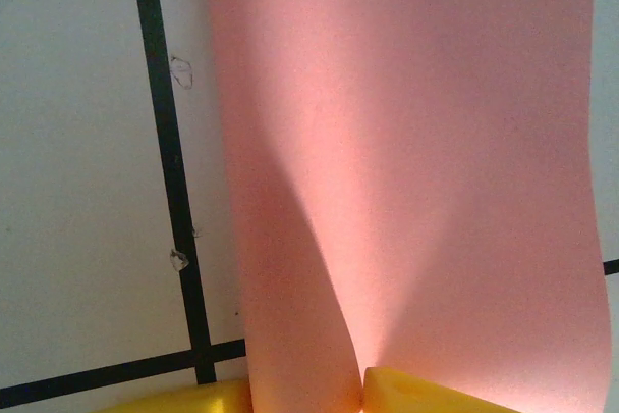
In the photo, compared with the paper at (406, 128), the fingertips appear lower.
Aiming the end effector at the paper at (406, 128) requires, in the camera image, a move up.
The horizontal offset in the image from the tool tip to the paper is 2.2 centimetres right.
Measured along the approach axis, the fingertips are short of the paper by 1.6 centimetres.
